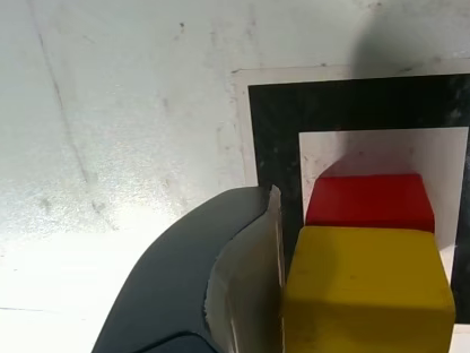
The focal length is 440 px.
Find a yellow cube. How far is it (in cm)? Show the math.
Location: (366, 300)
Edge pixels: (284, 296), (452, 300)
Span in pixels = sqrt((452 - 284)^2 + (300 - 296)^2) = 168 px
Physical span ≈ 4.0 cm
Depth = focal length * physical span / span in pixels = 440 * 4.0 / 168 = 10.5 cm
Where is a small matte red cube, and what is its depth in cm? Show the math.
Location: (392, 201)
Edge pixels: (311, 196), (430, 203)
Span in pixels = sqrt((430 - 311)^2 + (203 - 196)^2) = 119 px
Physical span ≈ 4.0 cm
Depth = focal length * physical span / span in pixels = 440 * 4.0 / 119 = 14.8 cm
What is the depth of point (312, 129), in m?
0.17
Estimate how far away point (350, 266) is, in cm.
11.8
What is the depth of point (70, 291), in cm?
22.7
